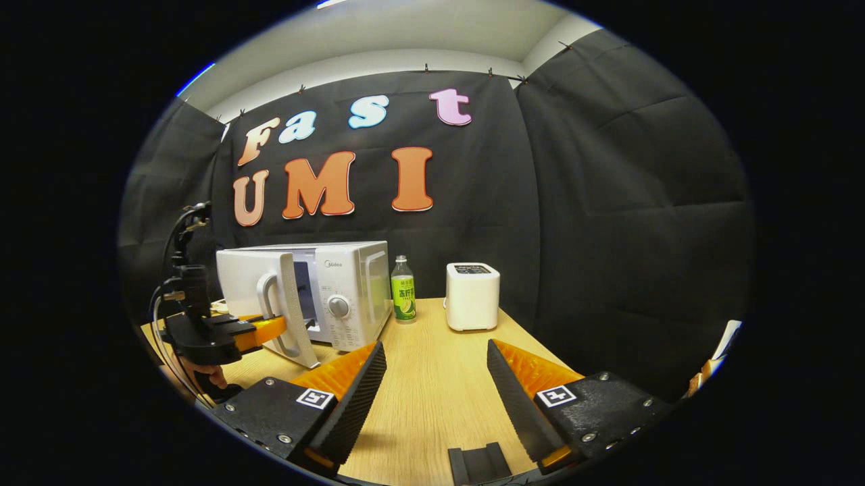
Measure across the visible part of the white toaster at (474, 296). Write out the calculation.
Actual span: about 12.8 cm
Endpoints: (446, 295), (499, 298)
Apparent span = sqrt((499 - 446)^2 + (298 - 295)^2) = 53 px
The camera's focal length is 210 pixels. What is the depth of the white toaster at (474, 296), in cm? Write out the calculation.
Depth = focal length * actual span / apparent span = 210 * 12.8 / 53 = 50.7 cm
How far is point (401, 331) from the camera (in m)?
0.536
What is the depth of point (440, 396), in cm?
26.4
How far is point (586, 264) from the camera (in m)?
0.630
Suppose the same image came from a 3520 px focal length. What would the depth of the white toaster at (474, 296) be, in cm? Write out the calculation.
Depth = focal length * actual span / apparent span = 3520 * 12.8 / 53 = 850.1 cm
